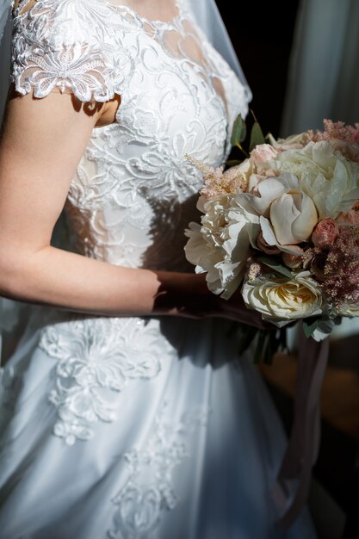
1. What gripper opening do I need for the pink astilbe sprig located at (219,179) in metres? Return JSON.
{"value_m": 0.037}
2. For a two-finger grasp, how wide is the floral lace appliqué located at (96,368) in metres? Return JSON.
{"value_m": 0.131}
3. Identify the larger of the white flower located at (221,243) and the cream rose located at (284,298). Return JSON.
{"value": "white flower"}
